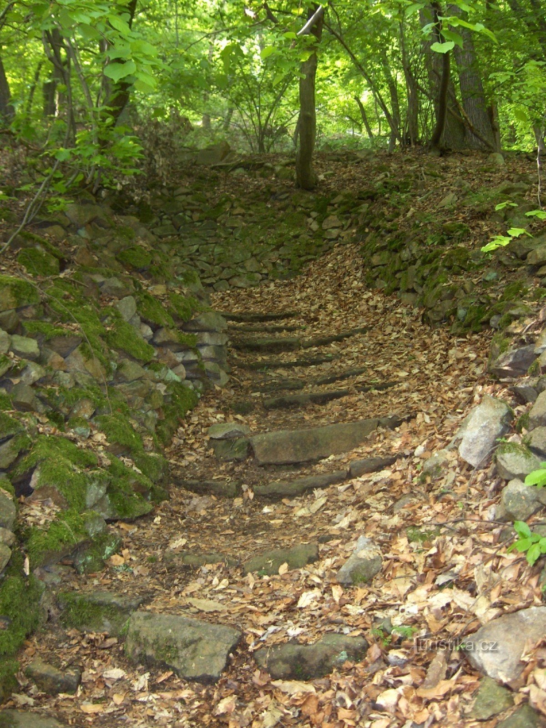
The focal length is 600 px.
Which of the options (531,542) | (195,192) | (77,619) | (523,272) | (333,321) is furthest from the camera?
(195,192)

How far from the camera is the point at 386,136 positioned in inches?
495

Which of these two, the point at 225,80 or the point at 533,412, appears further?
the point at 225,80

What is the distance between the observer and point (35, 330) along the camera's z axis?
15.4 ft

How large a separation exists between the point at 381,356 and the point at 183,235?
514 centimetres

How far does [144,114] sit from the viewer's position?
10.9 m

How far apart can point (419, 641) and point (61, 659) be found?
184cm

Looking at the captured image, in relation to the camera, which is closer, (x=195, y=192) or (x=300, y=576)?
(x=300, y=576)

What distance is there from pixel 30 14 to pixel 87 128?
314 cm

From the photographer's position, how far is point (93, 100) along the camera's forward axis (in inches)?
355

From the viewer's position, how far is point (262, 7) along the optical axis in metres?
6.30

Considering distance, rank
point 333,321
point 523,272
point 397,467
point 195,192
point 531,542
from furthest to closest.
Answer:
point 195,192
point 333,321
point 523,272
point 397,467
point 531,542

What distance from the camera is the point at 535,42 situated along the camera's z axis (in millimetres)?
8289

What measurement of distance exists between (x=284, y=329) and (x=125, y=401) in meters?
3.03

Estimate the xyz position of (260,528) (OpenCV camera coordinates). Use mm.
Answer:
(-87, 1190, 4340)

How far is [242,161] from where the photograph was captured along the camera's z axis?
11.6m

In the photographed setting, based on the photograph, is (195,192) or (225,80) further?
(195,192)

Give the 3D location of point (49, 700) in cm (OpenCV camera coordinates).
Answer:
(-109, 164, 292)

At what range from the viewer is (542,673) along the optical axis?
2316 mm

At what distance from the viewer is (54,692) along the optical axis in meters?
2.95

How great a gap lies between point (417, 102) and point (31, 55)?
682cm

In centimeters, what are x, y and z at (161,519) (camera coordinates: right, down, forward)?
(-82, 115, 442)

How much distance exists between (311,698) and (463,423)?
207 cm
